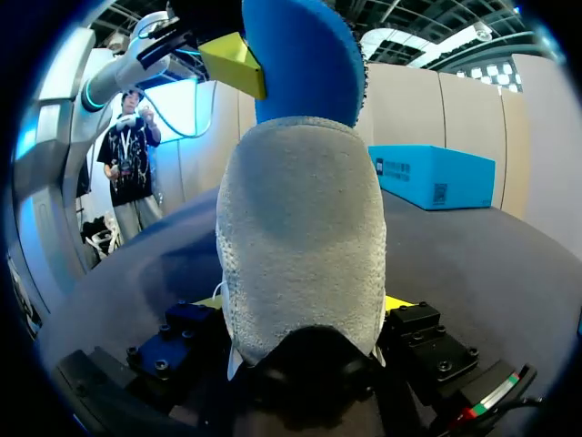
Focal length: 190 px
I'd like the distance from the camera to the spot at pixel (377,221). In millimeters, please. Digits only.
68

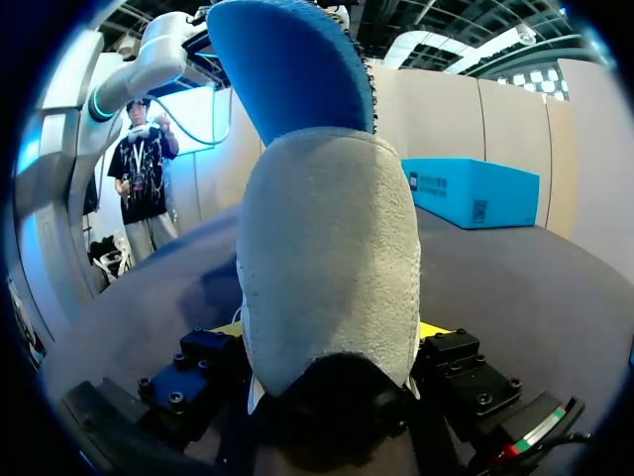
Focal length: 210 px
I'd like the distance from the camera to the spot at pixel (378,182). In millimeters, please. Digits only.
70

